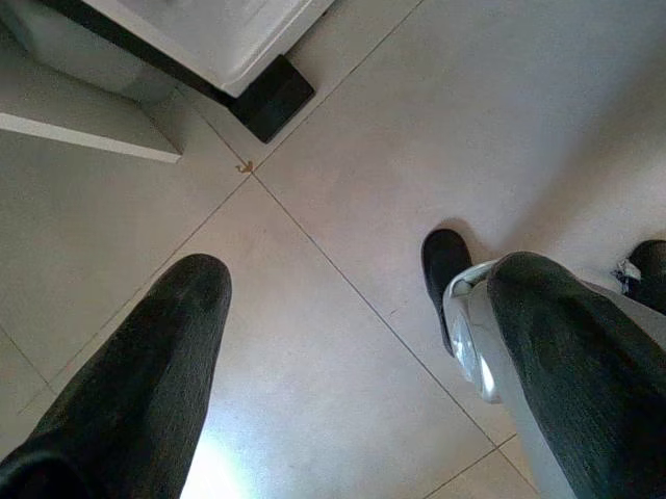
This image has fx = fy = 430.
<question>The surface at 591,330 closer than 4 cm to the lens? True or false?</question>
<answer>False.</answer>
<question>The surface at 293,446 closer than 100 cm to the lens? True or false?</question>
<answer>True.</answer>
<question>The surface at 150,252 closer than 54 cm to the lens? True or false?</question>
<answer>False.</answer>
